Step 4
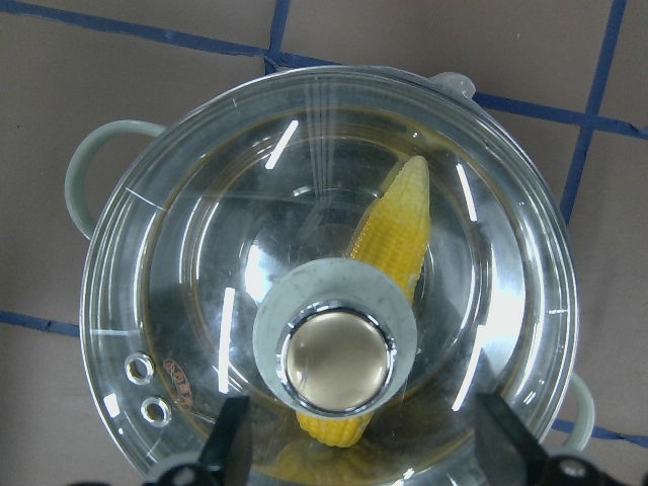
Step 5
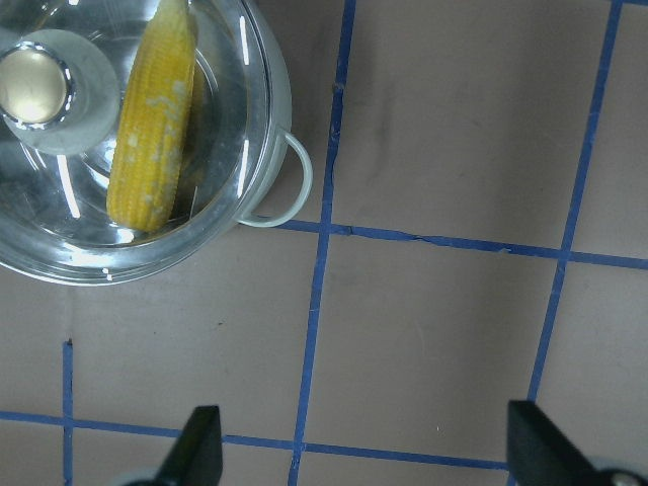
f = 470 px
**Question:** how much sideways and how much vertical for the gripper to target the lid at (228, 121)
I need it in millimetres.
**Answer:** left: 93, up: 137

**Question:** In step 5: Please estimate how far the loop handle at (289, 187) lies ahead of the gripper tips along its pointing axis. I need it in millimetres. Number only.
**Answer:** 292

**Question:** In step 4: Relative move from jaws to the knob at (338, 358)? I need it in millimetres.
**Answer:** left: 8, up: 15, forward: 14

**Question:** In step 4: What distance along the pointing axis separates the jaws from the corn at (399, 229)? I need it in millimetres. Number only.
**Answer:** 117

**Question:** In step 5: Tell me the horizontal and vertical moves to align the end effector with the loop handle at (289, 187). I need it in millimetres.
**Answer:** left: 48, up: 85

